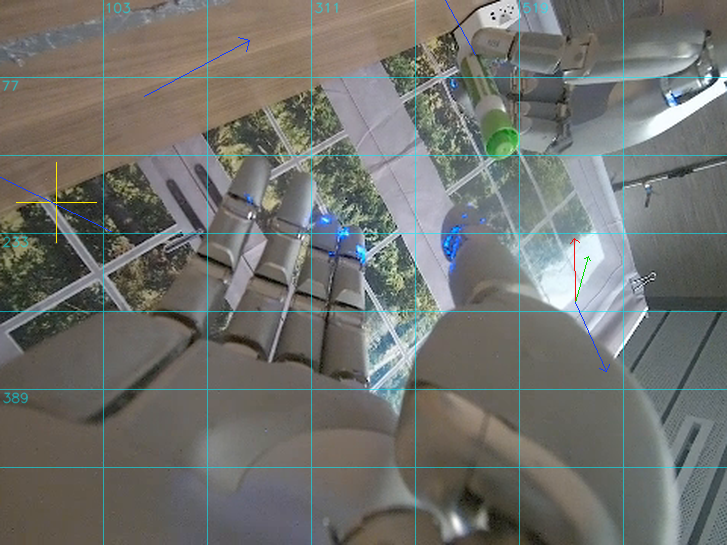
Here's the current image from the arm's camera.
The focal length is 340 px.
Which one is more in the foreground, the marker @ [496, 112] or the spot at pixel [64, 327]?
The marker @ [496, 112].
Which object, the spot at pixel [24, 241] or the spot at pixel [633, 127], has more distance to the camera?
The spot at pixel [24, 241].
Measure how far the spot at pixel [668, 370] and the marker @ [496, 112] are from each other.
197.8 cm.
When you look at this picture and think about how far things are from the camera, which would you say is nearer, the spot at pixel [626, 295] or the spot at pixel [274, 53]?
The spot at pixel [274, 53].
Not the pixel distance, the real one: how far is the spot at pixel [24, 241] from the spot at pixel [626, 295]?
132.4 cm.
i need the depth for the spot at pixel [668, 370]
160.4 cm.
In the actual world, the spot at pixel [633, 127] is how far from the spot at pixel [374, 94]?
49.5 cm.
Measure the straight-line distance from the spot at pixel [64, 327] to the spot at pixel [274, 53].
41.8 cm.
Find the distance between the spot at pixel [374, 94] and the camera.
66.5 cm.
